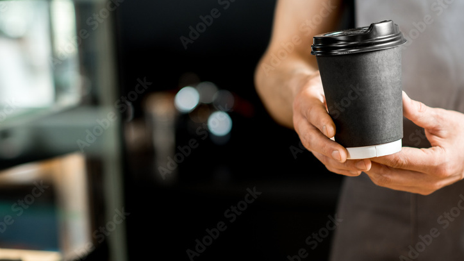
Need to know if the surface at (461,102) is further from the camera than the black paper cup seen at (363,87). yes
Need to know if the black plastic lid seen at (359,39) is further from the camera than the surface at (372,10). no
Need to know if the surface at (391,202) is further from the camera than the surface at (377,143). yes
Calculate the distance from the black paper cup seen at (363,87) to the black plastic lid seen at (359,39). ~49 millimeters
